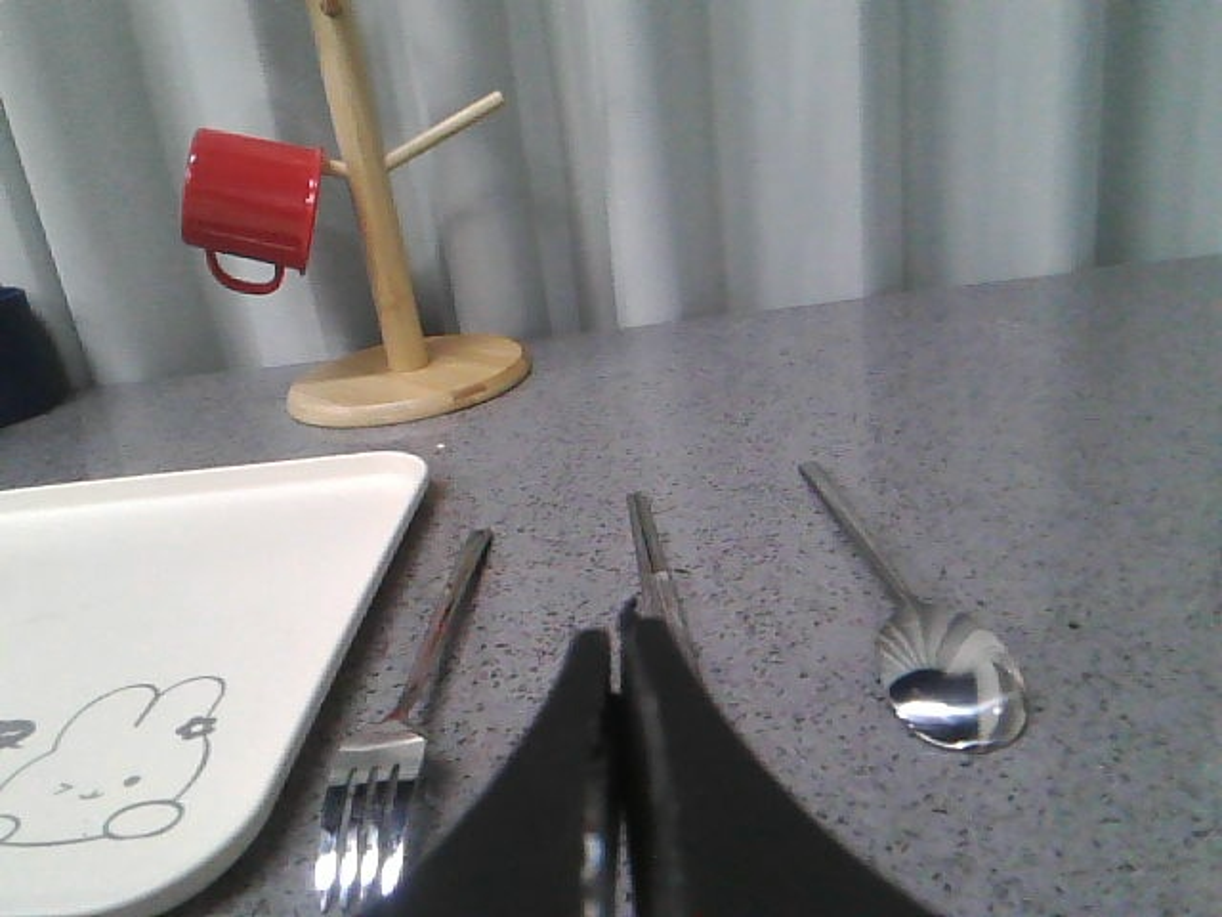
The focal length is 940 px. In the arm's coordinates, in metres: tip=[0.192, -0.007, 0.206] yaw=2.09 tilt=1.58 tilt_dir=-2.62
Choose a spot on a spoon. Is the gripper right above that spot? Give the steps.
Spoon: at (927, 650)
Spot straight below the gripper: below the image
Error right in the image ~ 0.075 m
Error up in the image ~ 0.132 m
Image right, in the arm's axes = (cos(yaw), sin(yaw)) = (cos(2.09), sin(2.09)) = (-0.496, 0.868)
Image up, in the arm's axes = (-sin(yaw), cos(yaw)) = (-0.868, -0.496)
Move = error right * image right + error up * image up = 0.075 * (-0.496, 0.868) + 0.132 * (-0.868, -0.496) = (-0.152, 0.000) m
Target = tip + move = (0.192, -0.007) + (-0.152, 0.000) = (0.040, -0.007) m
Length of the move = sqrt((-0.152)**2 + 0.000**2) = 0.152 m
Lined up (within 0.02 m)? 0.152 >= 0.02, so no
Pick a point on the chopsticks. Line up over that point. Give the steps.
Chopsticks: at (653, 556)
Spot straight below the gripper: below the image
Error right in the image ~ 0.000 m
Error up in the image ~ 0.214 m
Image right, in the arm's axes = (cos(yaw), sin(yaw)) = (cos(2.09), sin(2.09)) = (-0.496, 0.868)
Image up, in the arm's axes = (-sin(yaw), cos(yaw)) = (-0.868, -0.496)
Move = error right * image right + error up * image up = 0.000 * (-0.496, 0.868) + 0.214 * (-0.868, -0.496) = (-0.186, -0.106) m
Target = tip + move = (0.192, -0.007) + (-0.186, -0.106) = (0.006, -0.113) m
Length of the move = sqrt((-0.186)**2 + (-0.106)**2) = 0.214 m
Lined up to begin with (within 0.02 m)? 0.214 >= 0.02, so no
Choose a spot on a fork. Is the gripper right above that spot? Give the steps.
Fork: at (400, 747)
Spot straight below the gripper: below the image
Error right in the image ~ -0.070 m
Error up in the image ~ 0.106 m
Image right, in the arm's axes = (cos(yaw), sin(yaw)) = (cos(2.09), sin(2.09)) = (-0.496, 0.868)
Image up, in the arm's axes = (-sin(yaw), cos(yaw)) = (-0.868, -0.496)
Move = error right * image right + error up * image up = -0.070 * (-0.496, 0.868) + 0.106 * (-0.868, -0.496) = (-0.057, -0.113) m
Target = tip + move = (0.192, -0.007) + (-0.057, -0.113) = (0.135, -0.120) m
Length of the move = sqrt((-0.057)**2 + (-0.113)**2) = 0.127 m
Lined up (within 0.02 m)? 0.127 >= 0.02, so no
